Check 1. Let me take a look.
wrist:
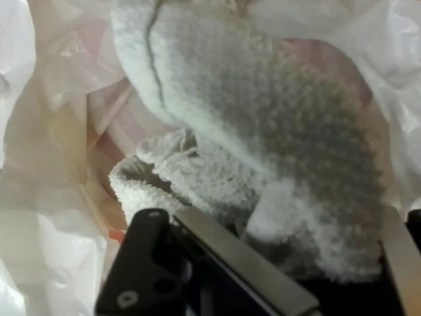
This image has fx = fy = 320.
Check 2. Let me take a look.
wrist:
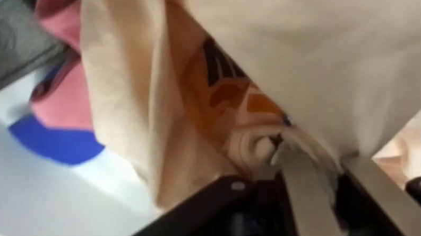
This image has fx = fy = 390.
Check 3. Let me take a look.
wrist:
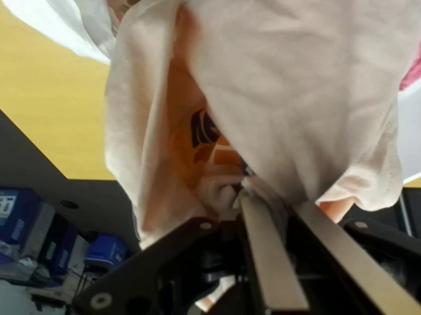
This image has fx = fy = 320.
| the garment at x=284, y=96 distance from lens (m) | 0.131 |
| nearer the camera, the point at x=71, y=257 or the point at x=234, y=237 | point at x=234, y=237 |
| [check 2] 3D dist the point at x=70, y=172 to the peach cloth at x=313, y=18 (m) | 0.313 |
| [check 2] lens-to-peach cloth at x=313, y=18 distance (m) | 0.129 |
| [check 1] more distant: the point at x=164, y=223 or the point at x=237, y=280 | point at x=164, y=223 |
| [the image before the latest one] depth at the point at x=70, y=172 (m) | 0.380 |
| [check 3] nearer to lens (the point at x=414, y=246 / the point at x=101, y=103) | point at x=414, y=246 |
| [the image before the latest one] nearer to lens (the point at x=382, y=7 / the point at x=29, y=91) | point at x=382, y=7 |
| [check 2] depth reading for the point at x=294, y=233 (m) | 0.090 |
